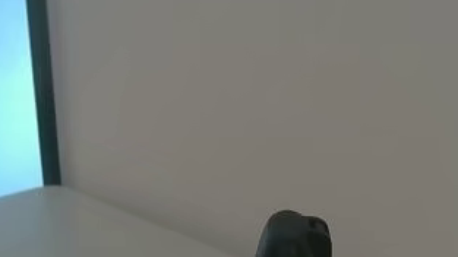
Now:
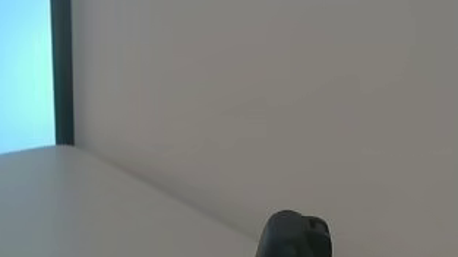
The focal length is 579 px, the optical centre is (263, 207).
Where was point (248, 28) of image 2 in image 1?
[219, 70]
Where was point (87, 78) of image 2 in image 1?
[70, 122]
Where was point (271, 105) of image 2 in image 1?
[246, 137]
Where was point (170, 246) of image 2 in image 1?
out of view
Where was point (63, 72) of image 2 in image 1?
[47, 118]
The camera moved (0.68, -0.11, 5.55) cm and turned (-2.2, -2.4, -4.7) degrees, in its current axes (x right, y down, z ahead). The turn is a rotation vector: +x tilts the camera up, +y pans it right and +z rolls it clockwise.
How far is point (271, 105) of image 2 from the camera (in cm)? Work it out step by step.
In image 1: (246, 137)
Lens distortion: small
With the camera's turn undone = (246, 137) rotated by (2.2, 2.4, 4.7) degrees = (277, 114)
Parallax in y = 114 - 105 = 9 px, too small to triangulate
Depth: about 51.1 cm
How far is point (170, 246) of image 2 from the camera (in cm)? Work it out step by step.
In image 1: out of view, so can't triangulate
Depth: about 47.2 cm
